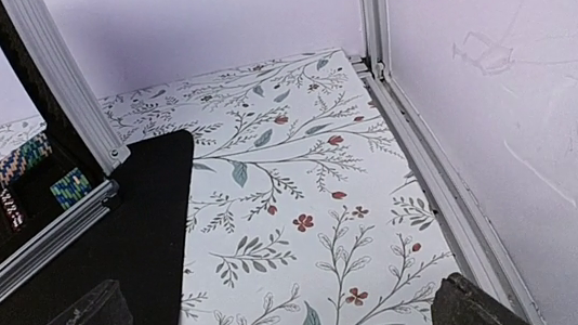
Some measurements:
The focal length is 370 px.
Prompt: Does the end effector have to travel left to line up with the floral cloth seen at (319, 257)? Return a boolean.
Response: False

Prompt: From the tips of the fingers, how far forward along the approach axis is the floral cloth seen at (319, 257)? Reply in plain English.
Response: The remaining forward travel before the fingers are even with the floral cloth seen at (319, 257) is 12.1 centimeters.

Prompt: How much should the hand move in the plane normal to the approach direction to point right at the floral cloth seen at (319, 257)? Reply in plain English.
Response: To line the gripper up with the floral cloth seen at (319, 257) in its own frame, it should move 3.0 centimeters to the right and 11.2 centimeters down.

